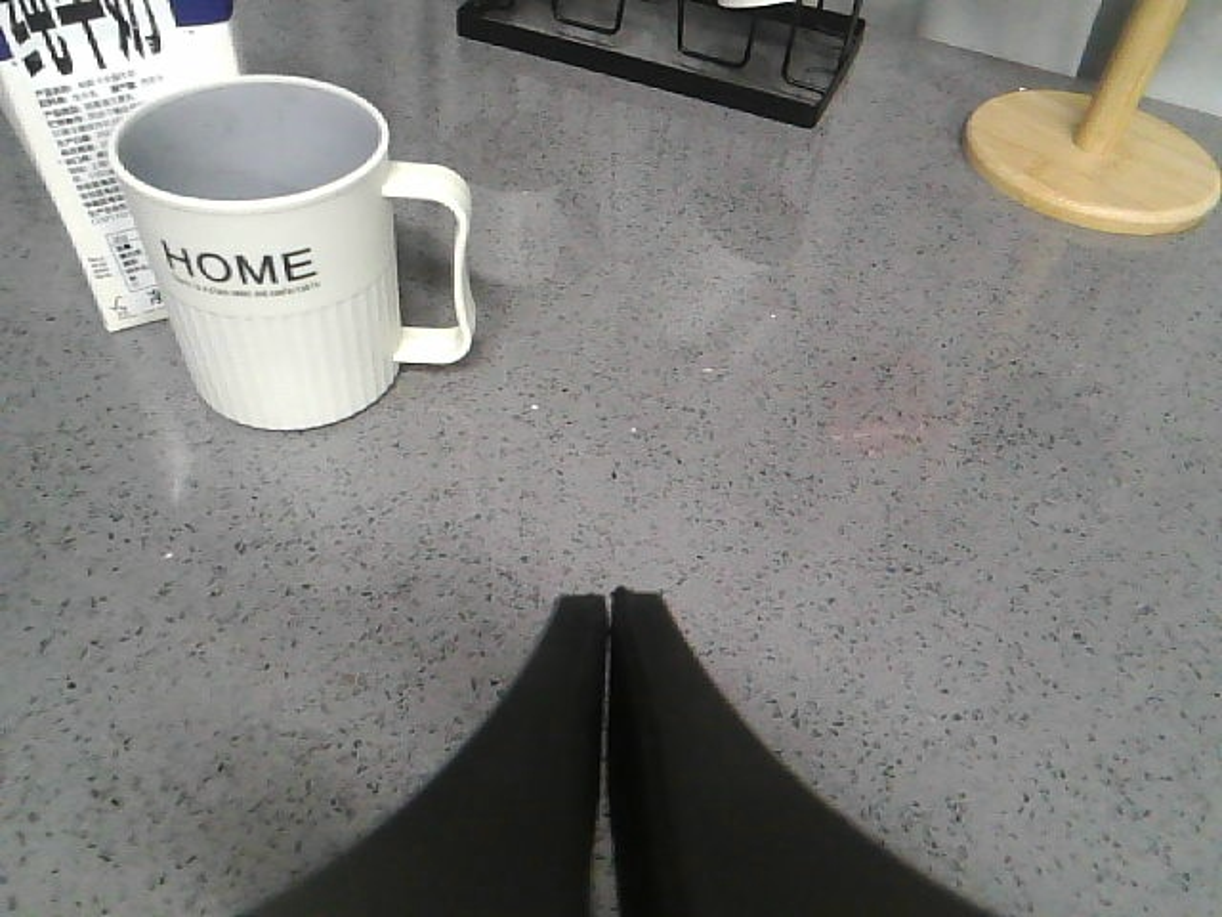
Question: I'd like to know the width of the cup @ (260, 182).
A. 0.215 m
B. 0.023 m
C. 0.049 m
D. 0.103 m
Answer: D

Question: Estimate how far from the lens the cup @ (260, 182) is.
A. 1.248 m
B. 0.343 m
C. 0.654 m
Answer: B

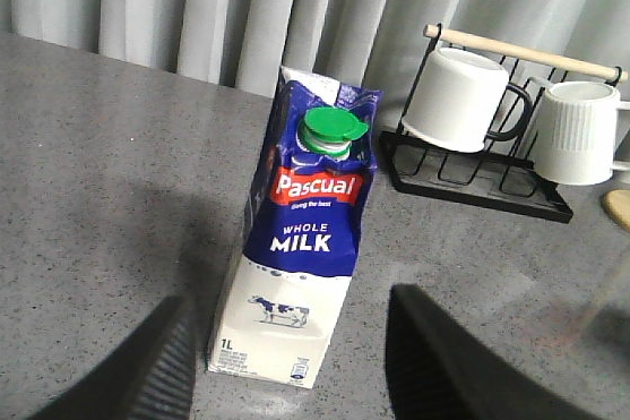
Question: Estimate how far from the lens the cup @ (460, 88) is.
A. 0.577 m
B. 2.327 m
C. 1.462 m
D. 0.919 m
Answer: A

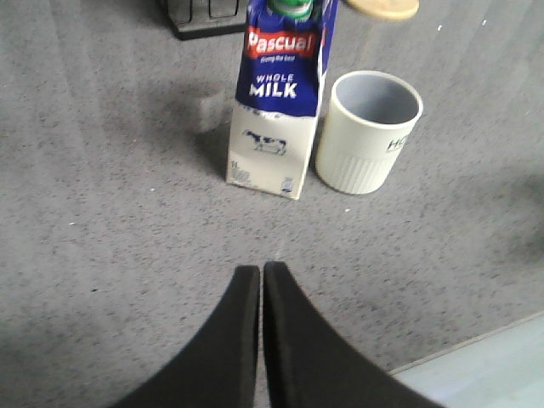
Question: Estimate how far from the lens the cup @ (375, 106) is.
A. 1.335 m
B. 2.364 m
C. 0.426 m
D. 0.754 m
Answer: C

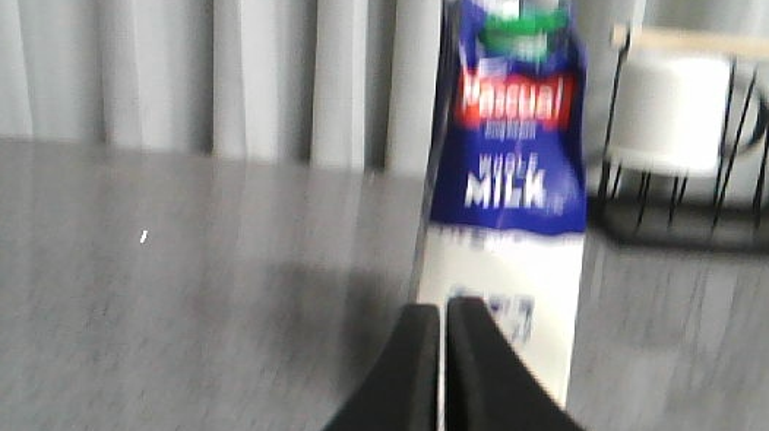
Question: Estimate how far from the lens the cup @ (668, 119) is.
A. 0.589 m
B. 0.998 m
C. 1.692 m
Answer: A

